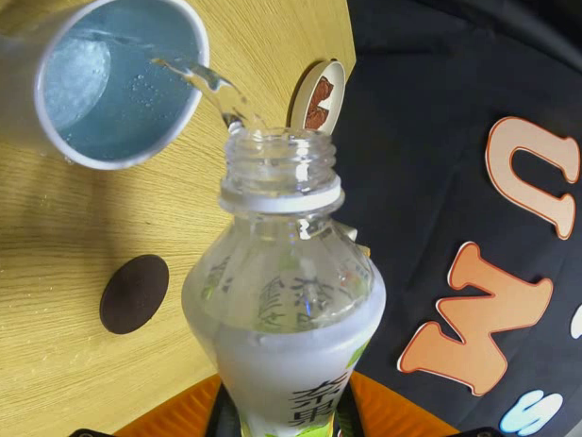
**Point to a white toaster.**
No white toaster in view, so I can't say.

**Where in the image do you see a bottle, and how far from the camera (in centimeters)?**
[285, 290], 7.6cm

